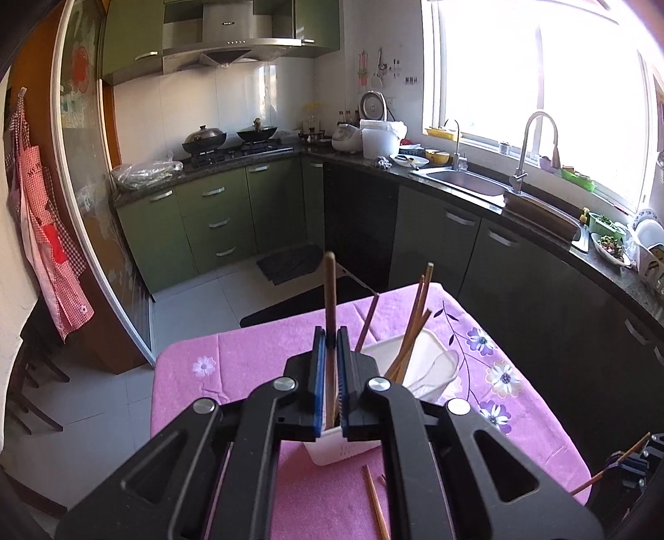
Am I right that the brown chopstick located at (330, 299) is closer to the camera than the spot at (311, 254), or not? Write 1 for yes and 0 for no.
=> 1
